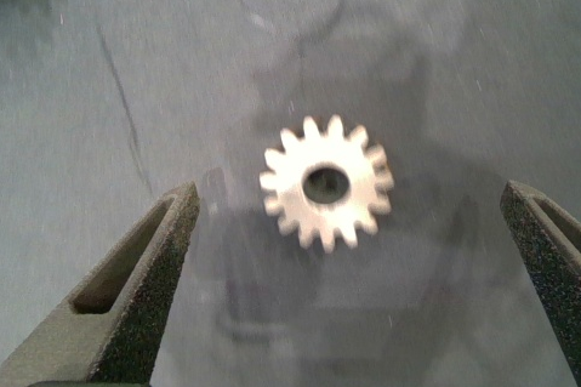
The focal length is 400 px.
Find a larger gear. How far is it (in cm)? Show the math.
Position in the image: (328, 182)
Edges: (314, 121), (337, 234)
Size in the image = √((337 - 314)² + (234 - 121)²) = 115 px
True size ≈ 3.8 cm
Depth = focal length × true size / size in the image = 400 × 3.8 / 115 = 13.2 cm
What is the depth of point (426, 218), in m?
0.15
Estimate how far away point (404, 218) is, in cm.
15.2
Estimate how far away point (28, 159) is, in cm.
15.7
